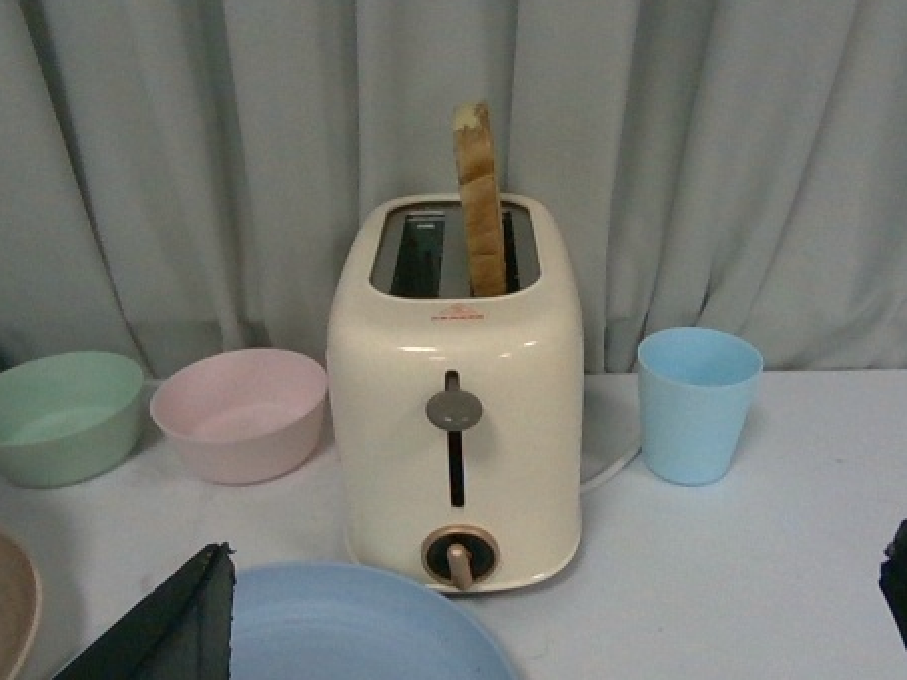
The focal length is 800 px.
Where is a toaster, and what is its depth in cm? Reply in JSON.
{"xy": [454, 388], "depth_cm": 36.2}
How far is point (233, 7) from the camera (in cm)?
46.1
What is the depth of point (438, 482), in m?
0.391
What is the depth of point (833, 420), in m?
0.573
